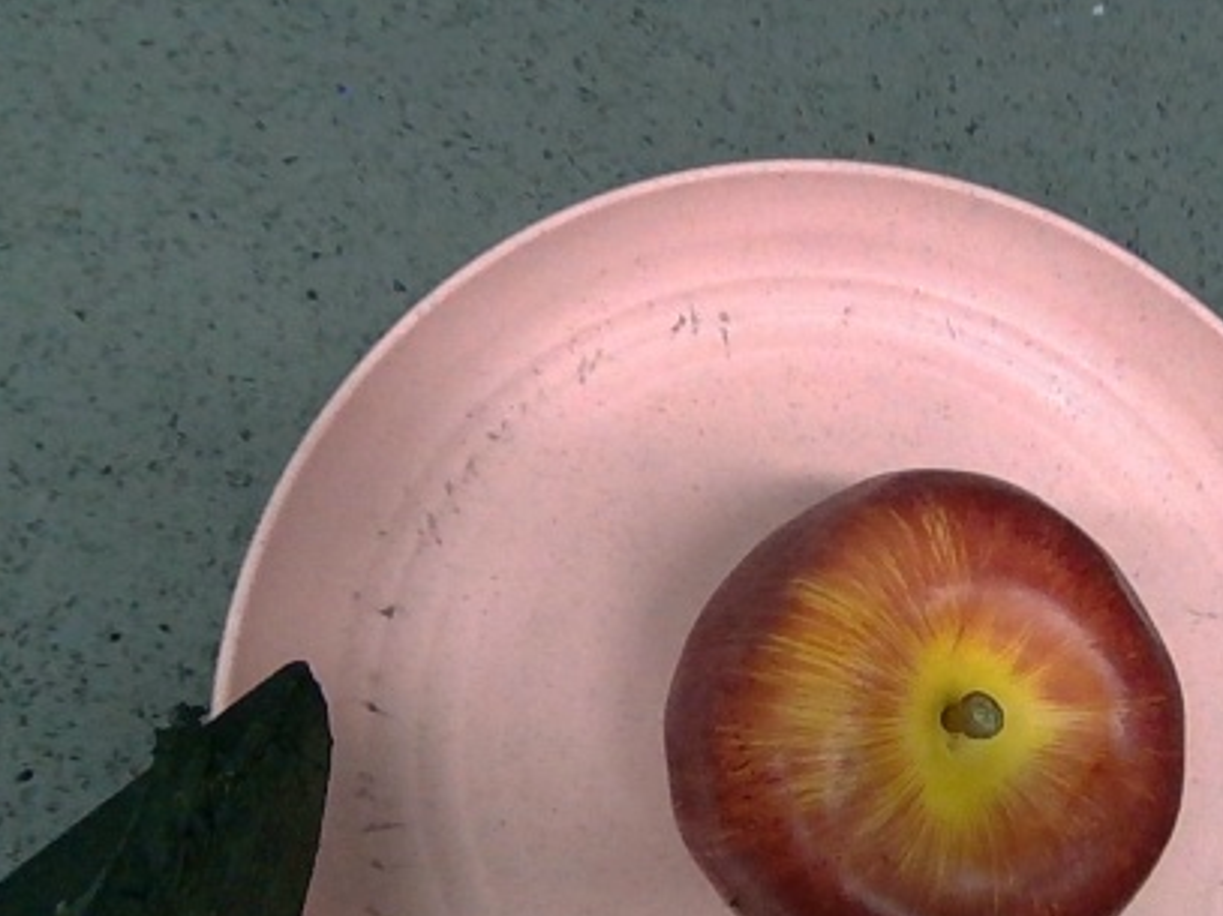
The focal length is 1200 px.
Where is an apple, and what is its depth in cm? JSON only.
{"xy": [930, 749], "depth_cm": 16.7}
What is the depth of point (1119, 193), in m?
0.30
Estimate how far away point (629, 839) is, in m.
0.22
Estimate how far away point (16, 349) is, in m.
0.24
